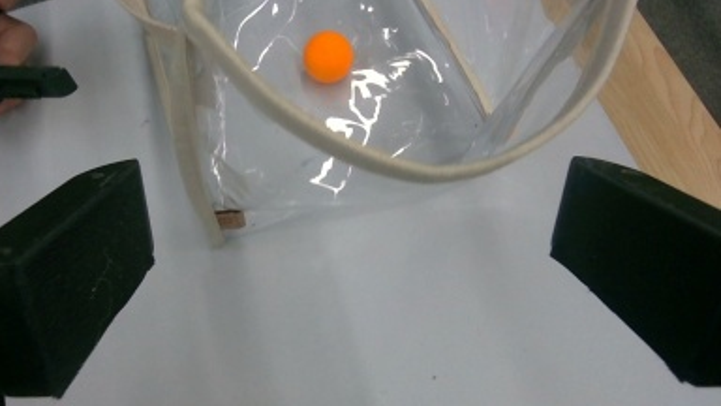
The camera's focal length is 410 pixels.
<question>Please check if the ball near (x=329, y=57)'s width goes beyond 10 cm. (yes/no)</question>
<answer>no</answer>
